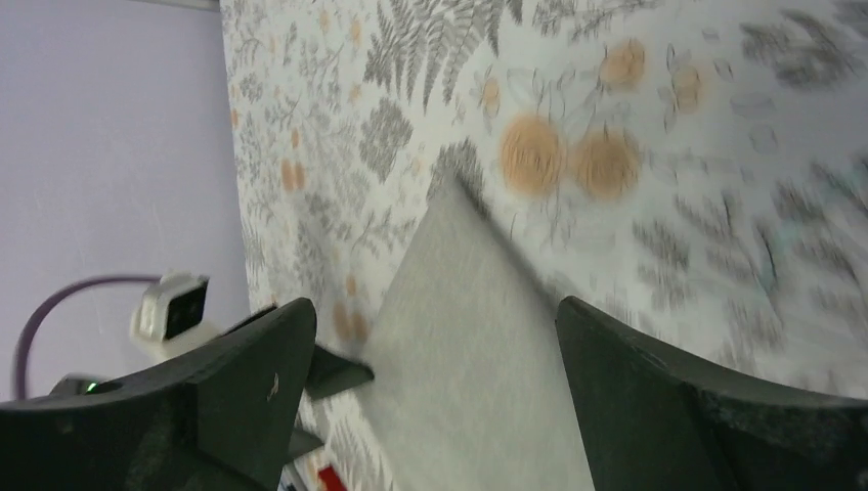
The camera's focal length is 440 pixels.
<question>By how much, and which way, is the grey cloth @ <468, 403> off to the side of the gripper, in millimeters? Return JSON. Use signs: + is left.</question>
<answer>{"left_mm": -20}</answer>
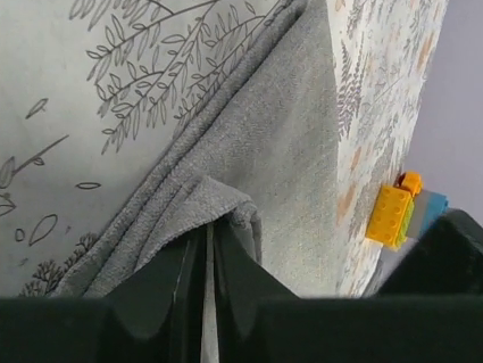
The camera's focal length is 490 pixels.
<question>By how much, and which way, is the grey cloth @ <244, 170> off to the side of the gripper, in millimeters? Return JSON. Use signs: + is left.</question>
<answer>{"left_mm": -14}</answer>
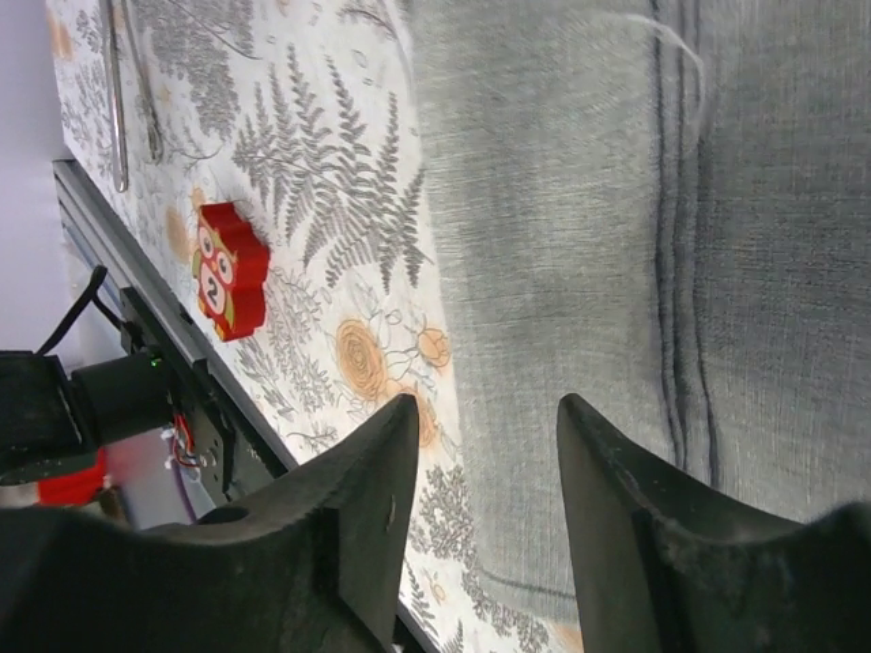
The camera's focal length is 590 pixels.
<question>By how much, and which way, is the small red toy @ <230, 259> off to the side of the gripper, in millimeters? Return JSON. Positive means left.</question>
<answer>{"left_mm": 134}</answer>
